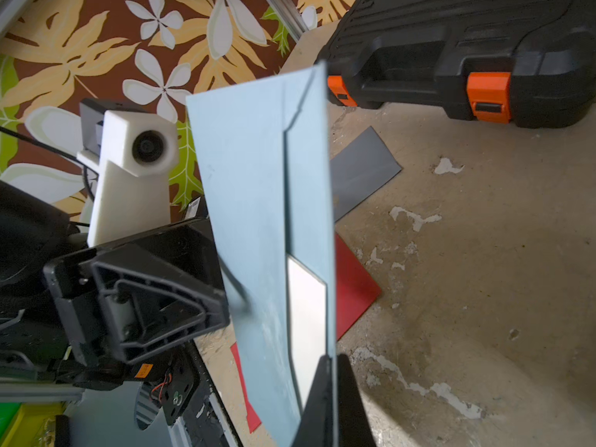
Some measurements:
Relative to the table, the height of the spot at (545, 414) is 0.0 in.
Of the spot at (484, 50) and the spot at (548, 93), the spot at (548, 93) is lower.
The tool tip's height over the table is 6.7 in.
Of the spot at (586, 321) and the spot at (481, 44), the spot at (481, 44) is higher.
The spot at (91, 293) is 8.5 in above the table.
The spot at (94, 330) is 8.0 in above the table.
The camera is 10.2 in above the table.
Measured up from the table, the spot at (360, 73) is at 2.6 in.
